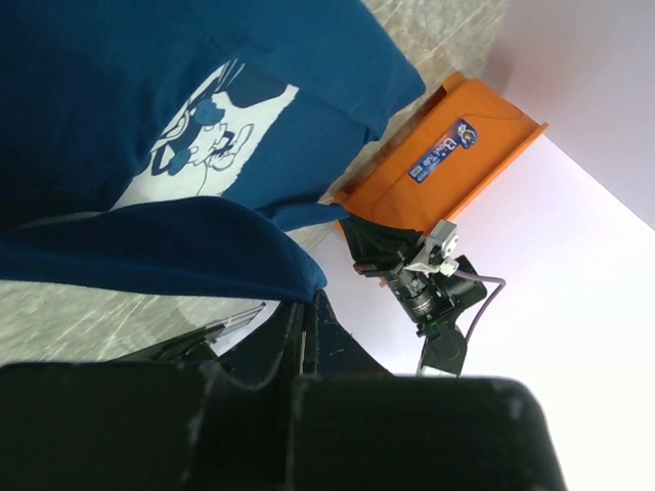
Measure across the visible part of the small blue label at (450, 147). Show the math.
Real size ≈ 11.8 cm
Endpoints: (417, 181), (471, 127)
Size in the image = √((471 − 417)² + (181 − 127)²) = 76 px
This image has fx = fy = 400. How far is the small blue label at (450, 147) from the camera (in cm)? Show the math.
Distance from the camera = focal length × real size / size in the image = 400 × 11.8 / 76 = 62.1 cm
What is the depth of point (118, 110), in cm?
20.7
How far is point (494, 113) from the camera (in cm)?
62.0
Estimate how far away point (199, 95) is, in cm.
25.0
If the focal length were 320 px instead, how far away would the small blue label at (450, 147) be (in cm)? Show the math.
Distance from the camera = focal length × real size / size in the image = 320 × 11.8 / 76 = 49.7 cm
